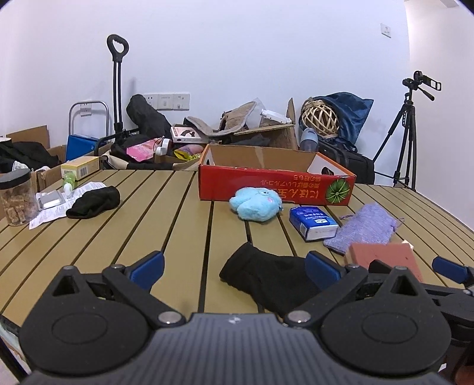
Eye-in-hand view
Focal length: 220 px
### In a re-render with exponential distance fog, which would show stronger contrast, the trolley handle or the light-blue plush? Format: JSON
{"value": "the light-blue plush"}

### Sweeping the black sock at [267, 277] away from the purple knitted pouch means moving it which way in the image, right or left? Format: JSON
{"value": "left"}

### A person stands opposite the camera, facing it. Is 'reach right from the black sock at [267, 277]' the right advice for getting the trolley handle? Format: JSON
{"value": "yes"}

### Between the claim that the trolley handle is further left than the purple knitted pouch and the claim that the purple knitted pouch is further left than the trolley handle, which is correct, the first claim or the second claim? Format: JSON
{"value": "the first claim"}

